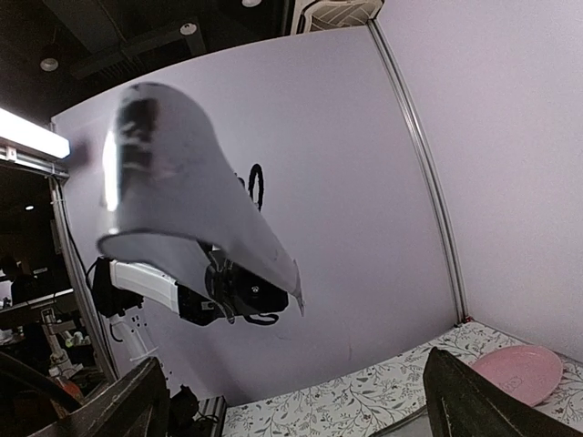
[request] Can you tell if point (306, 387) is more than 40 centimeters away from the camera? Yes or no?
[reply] yes
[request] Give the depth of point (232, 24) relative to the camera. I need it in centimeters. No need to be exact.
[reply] 263 centimeters
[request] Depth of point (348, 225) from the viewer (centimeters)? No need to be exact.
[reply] 80 centimeters
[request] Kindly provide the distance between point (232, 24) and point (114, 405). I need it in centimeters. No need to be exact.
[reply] 327 centimeters
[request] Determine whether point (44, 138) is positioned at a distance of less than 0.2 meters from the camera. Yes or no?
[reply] no
